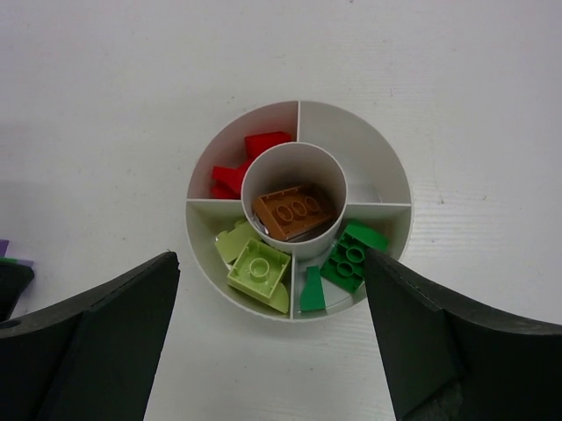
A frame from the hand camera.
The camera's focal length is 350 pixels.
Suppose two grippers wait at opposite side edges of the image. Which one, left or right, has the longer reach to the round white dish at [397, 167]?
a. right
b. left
b
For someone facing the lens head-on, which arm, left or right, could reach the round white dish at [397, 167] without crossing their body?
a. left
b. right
a
